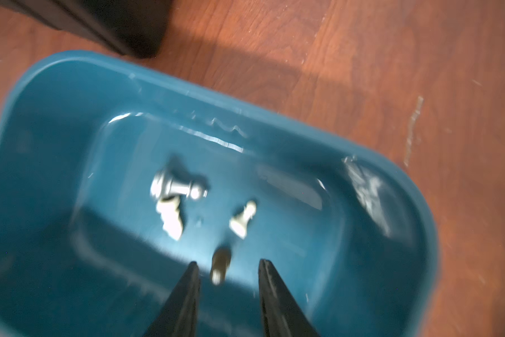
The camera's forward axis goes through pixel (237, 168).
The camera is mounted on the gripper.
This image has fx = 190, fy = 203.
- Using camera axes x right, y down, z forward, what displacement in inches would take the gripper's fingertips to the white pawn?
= (0.4, -0.4, 2.4)
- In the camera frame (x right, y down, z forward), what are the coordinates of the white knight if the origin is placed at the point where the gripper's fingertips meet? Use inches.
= (-2.0, -0.4, 2.5)
